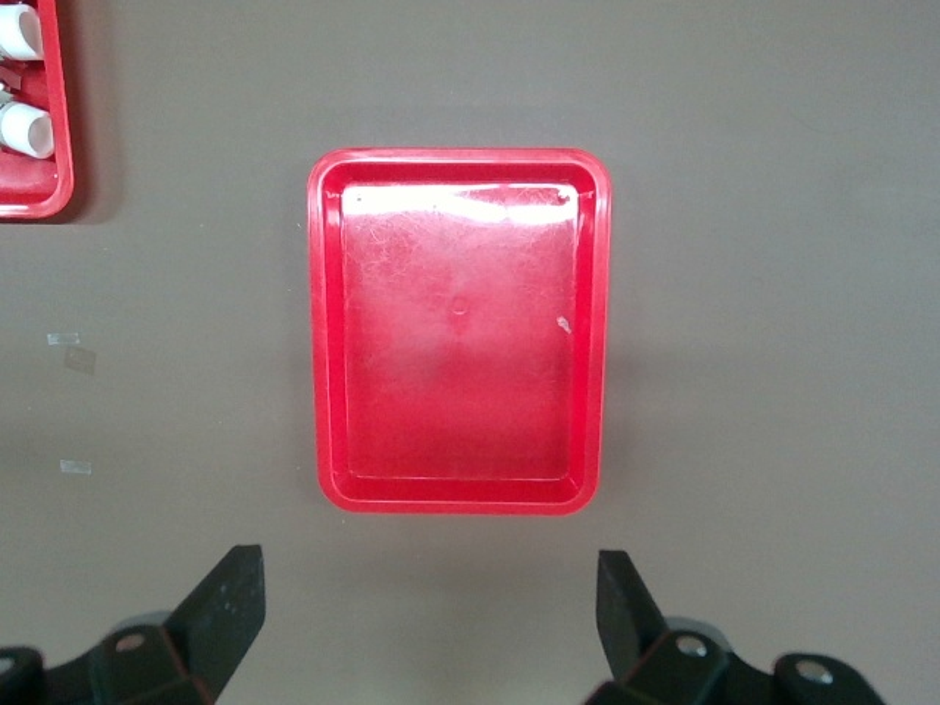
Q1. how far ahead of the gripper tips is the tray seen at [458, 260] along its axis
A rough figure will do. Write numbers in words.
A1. thirty-eight centimetres

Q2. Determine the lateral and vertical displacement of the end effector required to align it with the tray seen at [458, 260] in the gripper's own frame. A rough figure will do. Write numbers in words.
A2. right by zero centimetres, up by ten centimetres

